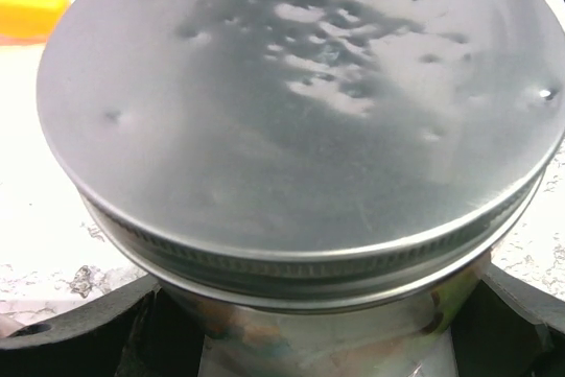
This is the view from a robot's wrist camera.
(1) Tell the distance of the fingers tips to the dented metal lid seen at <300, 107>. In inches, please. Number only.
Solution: 3.8
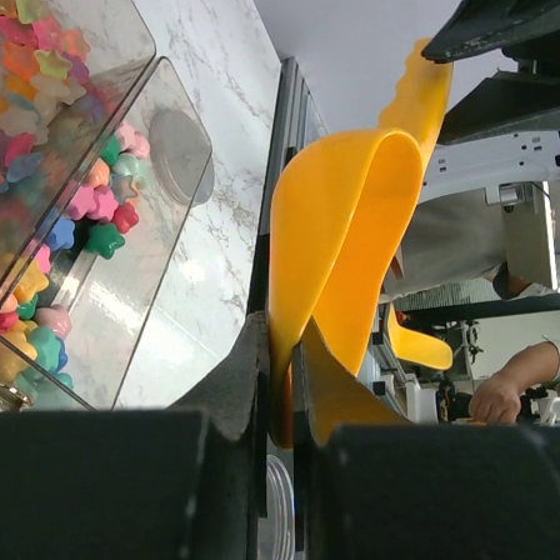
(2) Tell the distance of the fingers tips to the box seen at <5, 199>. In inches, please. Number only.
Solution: 6.7
